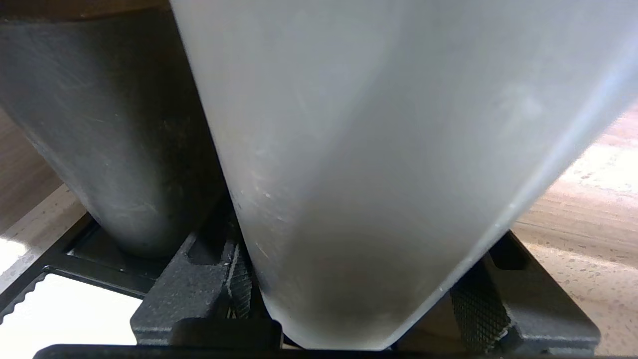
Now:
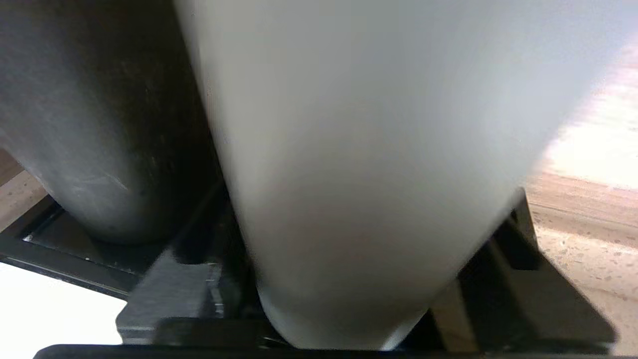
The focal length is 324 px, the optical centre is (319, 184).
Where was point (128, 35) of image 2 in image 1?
[170, 103]
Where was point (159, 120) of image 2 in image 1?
[188, 160]
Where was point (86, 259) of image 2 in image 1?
[121, 270]
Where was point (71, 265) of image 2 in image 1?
[109, 275]
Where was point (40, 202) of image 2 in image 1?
[79, 220]
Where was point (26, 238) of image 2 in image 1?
[69, 253]
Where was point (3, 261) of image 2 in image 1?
[52, 272]
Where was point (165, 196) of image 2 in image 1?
[188, 217]
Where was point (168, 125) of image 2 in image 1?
[194, 163]
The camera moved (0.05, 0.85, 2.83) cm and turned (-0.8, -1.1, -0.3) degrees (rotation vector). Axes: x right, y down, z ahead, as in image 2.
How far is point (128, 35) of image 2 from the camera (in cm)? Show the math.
In image 1: (170, 103)
Lens distortion: small
Corrected for the turn = (170, 103) rotated by (0.8, 1.1, 0.3) degrees = (177, 98)
Shift in y = 98 − 35 = 63 px
Pixels from centre = 98 − 184 = -86 px
Depth = (focal length × move down − pixels from centre × move ahead) ÷ shift = (324 × 0.85 − (-86) × 2.83) ÷ 63 = (275.4 − (-243.38)) ÷ 63 = 518.78 ÷ 63 = 8.2 cm
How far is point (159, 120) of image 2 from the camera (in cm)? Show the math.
In image 1: (188, 160)
Lens distortion: small
Corrected for the turn = (188, 160) rotated by (0.8, 1.1, 0.3) degrees = (195, 155)
Shift in x = 195 − 159 = 36 px
Pixels from centre = 195 − 319 = -124 px
Depth = (focal length × move right − pixels from centre × move ahead) ÷ shift = (324 × 0.05 − (-124) × 2.83) ÷ 36 = (16.2 − (-350.92)) ÷ 36 = 367.12 ÷ 36 = 10.2 cm
